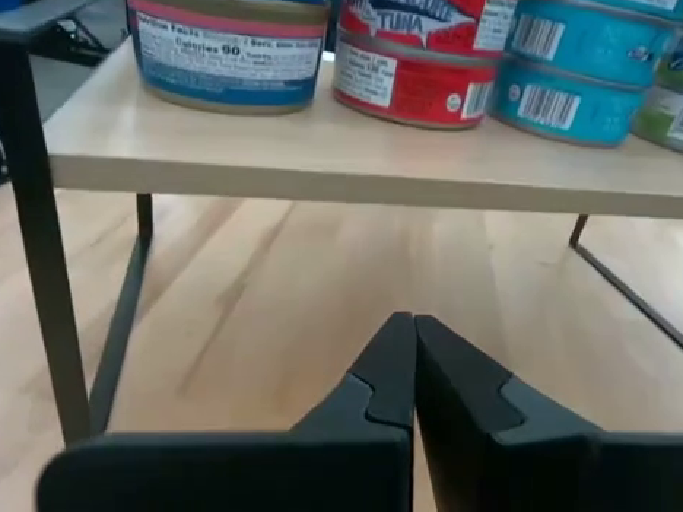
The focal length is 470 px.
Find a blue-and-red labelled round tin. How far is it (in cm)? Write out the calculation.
Location: (451, 21)
Opposite edges: (339, 22), (510, 22)
Size in pixels = 510 - 339 = 171 px
True size ~ 7.9 cm
Distance from the camera = focal length * true size / size in pixels = 470 * 7.9 / 171 = 21.7 cm
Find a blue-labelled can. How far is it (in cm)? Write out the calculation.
Location: (578, 110)
Opposite edges: (557, 139), (573, 74)
Size in pixels = sqrt((573 - 557)**2 + (139 - 74)**2) = 67 px
True size ~ 3.2 cm
Distance from the camera = focal length * true size / size in pixels = 470 * 3.2 / 67 = 22.4 cm
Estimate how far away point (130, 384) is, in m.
0.245
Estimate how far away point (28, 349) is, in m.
0.252
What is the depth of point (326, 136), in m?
0.190
